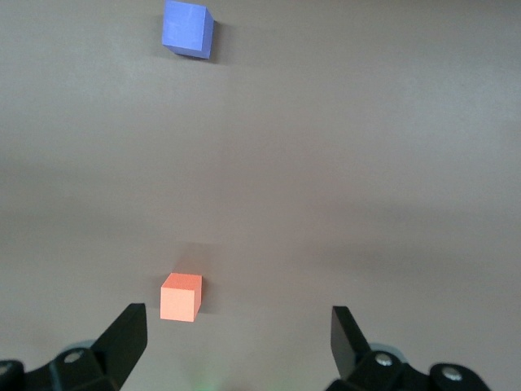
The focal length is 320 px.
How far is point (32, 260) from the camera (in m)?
0.60
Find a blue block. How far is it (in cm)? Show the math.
Location: (187, 22)
Edge pixels: (163, 26), (212, 32)
Size in pixels = √((212 - 163)² + (32 - 26)²) = 49 px
Physical size ≈ 7.3 cm
Depth = focal length × physical size / size in pixels = 320 × 7.3 / 49 = 47.7 cm
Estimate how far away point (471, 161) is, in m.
0.54
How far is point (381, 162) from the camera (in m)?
0.55
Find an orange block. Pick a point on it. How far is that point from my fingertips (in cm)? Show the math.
Where the fingertips would meet: pixel (241, 311), depth ≈ 16.4 cm
Orange block: pixel (181, 288), depth ≈ 55.0 cm
Ahead = object depth - fingertip depth = 55.0 - 16.4 = 38.6 cm
Right of the fingertips ≈ -13.0 cm
Down from the fingertips ≈ 10.1 cm
Straight-line distance = √(ahead² + right² + down²) = √(38.6² + (-13.0)² + 10.1²) = 42.0 cm
